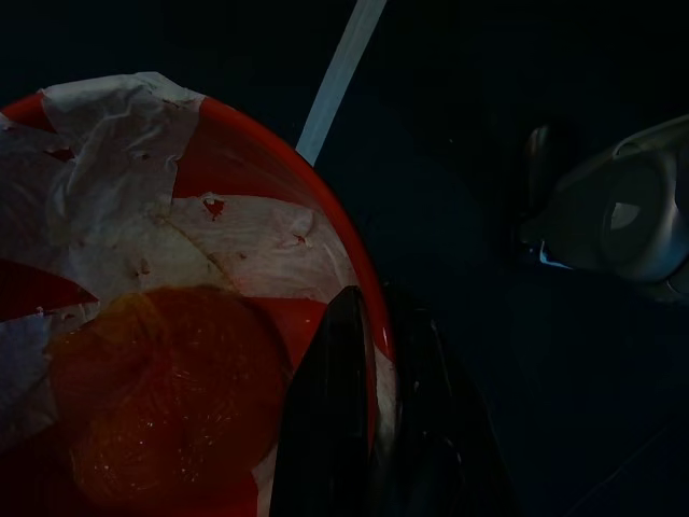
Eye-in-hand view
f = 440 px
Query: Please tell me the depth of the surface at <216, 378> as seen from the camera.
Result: Roughly 12.7 cm
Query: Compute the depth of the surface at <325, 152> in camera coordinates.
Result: Roughly 61.1 cm
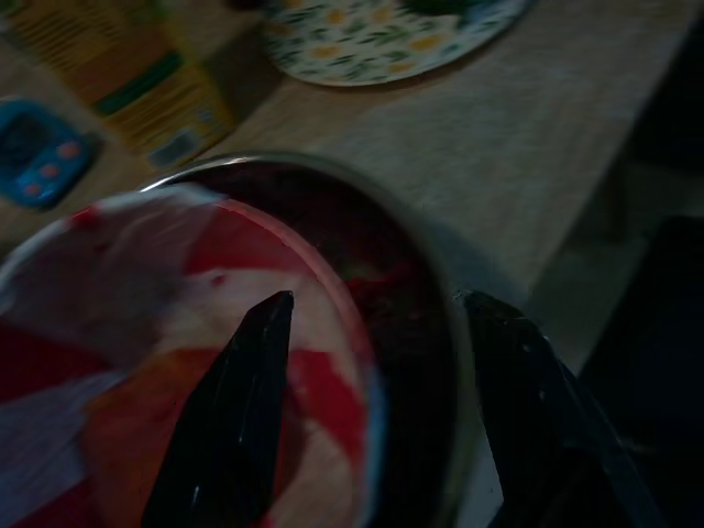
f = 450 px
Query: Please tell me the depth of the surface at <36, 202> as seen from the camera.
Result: Roughly 33.1 cm
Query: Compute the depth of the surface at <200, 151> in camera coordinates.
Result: Roughly 31.6 cm
